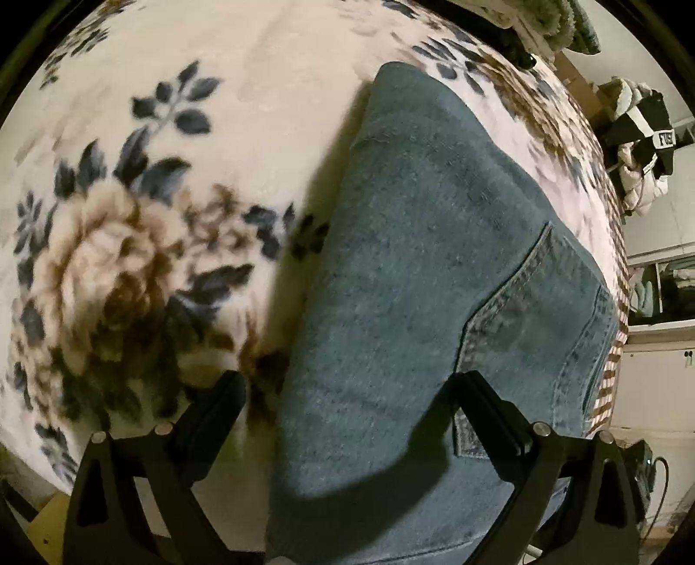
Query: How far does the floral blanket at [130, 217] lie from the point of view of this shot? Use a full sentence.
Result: The floral blanket at [130, 217] has a depth from the camera of 9.0 cm.
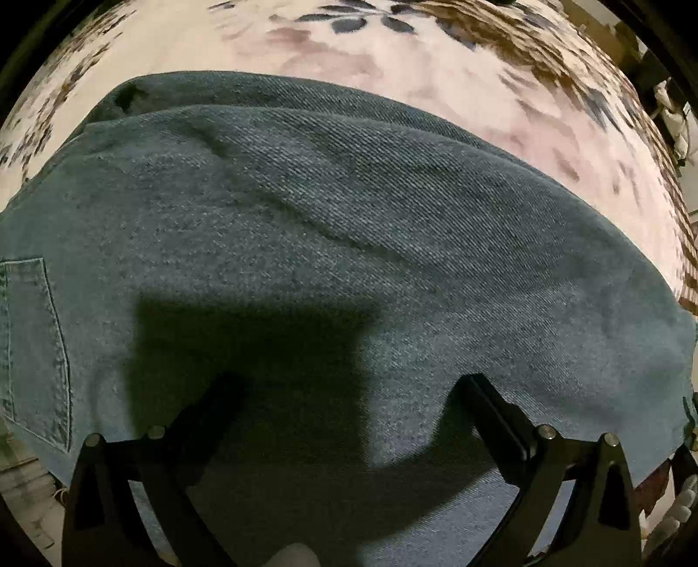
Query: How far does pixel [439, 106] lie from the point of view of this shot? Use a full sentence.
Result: Pixel [439, 106] has a depth from the camera of 11.1 cm.
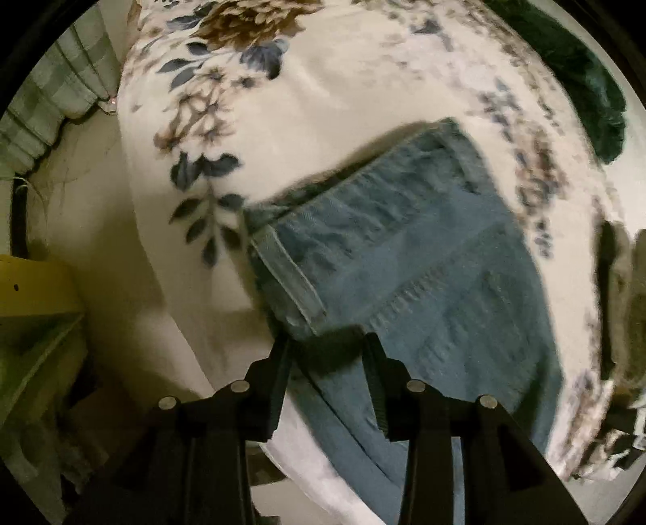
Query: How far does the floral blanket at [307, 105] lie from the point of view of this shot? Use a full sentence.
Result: The floral blanket at [307, 105] has a depth from the camera of 16.1 cm.
